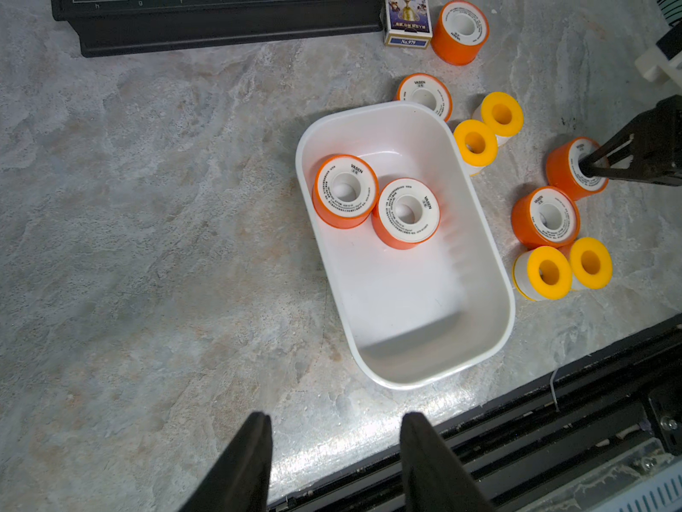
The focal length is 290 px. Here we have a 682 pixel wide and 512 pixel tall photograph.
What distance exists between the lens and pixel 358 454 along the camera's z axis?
0.280 m

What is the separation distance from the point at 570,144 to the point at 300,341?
39.5 cm

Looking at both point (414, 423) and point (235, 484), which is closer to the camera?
point (235, 484)

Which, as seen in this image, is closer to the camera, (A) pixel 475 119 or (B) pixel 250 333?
(B) pixel 250 333

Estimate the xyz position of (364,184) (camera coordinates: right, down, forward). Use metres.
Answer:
(0.025, -0.071, 0.306)

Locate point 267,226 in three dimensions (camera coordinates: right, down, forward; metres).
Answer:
(-0.080, -0.030, 0.309)

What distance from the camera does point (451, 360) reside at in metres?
0.273

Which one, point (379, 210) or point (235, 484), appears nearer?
point (235, 484)

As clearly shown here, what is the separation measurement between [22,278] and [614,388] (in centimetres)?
63.6

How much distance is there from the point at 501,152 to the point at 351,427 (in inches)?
14.20

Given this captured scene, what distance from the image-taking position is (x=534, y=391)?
33.9cm

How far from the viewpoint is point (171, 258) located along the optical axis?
0.940 ft

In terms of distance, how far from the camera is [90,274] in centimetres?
27.2

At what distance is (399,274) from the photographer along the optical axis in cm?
32.0

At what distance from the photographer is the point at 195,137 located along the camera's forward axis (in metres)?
0.315

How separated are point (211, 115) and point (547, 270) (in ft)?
1.388

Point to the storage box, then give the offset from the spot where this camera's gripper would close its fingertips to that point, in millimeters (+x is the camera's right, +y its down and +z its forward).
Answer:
(401,305), offset (67, -1, 219)

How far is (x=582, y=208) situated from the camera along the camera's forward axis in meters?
0.376
